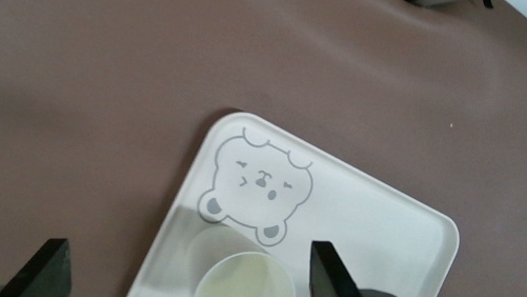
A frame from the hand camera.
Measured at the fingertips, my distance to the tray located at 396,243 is 33.0 cm.
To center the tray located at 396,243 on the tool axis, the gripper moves 19.6 cm to the right and 9.9 cm down.
